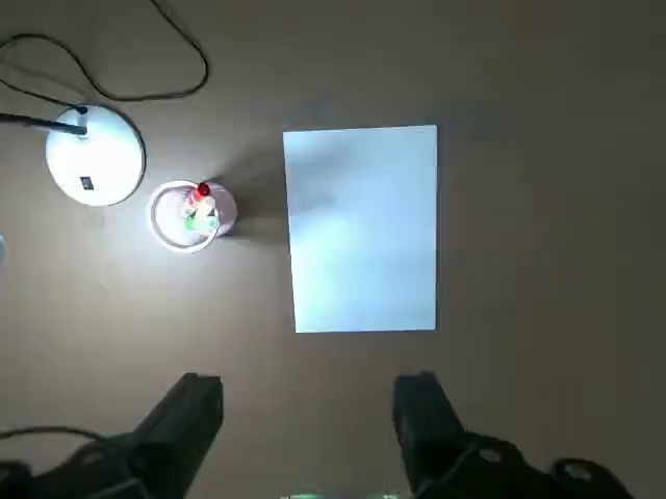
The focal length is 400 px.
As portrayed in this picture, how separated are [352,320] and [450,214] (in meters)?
0.212

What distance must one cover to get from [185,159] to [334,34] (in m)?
0.266

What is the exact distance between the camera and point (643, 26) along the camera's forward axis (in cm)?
51.8

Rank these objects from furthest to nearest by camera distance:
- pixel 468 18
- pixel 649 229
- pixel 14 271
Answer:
pixel 14 271
pixel 649 229
pixel 468 18

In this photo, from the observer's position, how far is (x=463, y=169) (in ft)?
1.842

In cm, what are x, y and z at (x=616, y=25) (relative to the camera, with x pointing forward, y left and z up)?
(51.9, -36.4, 29.7)

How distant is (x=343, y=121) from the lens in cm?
55.3

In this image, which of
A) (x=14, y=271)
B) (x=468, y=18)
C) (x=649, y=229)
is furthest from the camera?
(x=14, y=271)

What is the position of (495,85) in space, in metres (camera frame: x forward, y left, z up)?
(0.538, -0.215, 0.227)

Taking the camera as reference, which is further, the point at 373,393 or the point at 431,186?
the point at 373,393

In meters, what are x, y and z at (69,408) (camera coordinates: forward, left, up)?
(0.652, 0.437, -0.253)

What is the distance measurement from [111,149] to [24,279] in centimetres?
25.5

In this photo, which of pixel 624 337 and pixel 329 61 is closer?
pixel 329 61

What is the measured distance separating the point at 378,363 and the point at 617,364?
0.366 meters

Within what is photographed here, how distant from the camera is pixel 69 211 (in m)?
0.589

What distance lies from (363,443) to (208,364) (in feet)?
0.916

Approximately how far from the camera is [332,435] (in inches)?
25.49

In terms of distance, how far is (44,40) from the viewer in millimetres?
544

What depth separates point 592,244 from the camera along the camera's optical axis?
22.68 inches

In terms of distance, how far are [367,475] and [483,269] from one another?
0.387 metres

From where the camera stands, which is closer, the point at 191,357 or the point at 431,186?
the point at 431,186

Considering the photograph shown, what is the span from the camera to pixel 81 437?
2.175ft

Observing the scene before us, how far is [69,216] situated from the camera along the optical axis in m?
0.591
